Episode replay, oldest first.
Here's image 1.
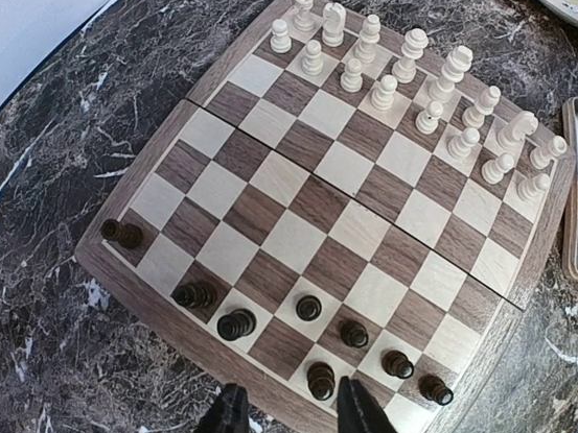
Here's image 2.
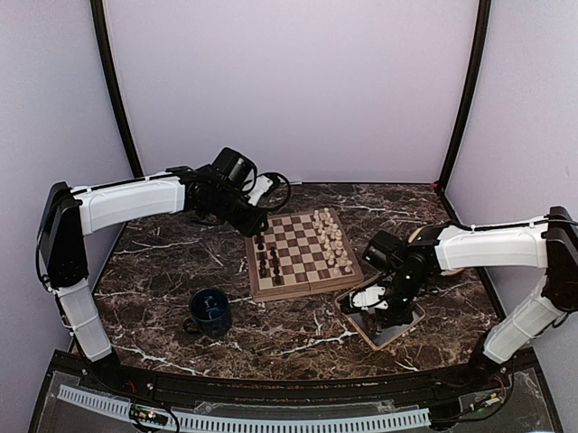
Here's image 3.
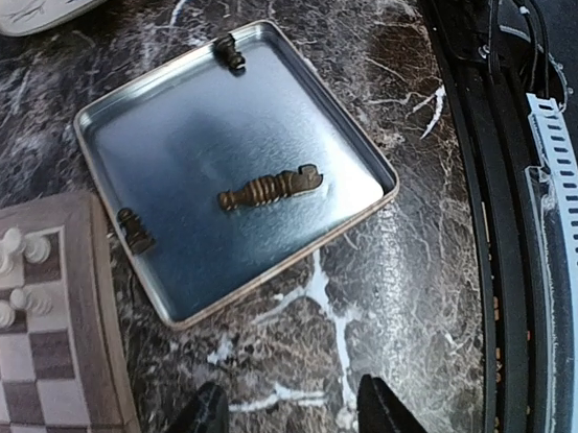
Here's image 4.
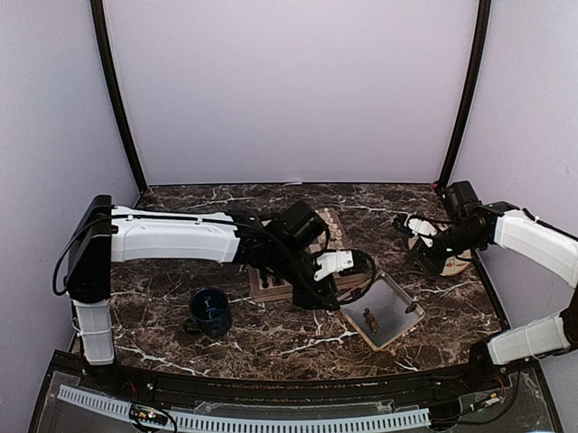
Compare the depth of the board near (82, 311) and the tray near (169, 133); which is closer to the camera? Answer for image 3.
the board
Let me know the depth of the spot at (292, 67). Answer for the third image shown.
25.1cm
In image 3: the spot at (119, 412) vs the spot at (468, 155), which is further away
the spot at (468, 155)
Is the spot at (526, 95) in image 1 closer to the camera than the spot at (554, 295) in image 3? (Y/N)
N
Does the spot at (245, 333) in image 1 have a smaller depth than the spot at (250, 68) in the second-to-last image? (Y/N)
Y
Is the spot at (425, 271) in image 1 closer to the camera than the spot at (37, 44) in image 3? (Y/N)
Y
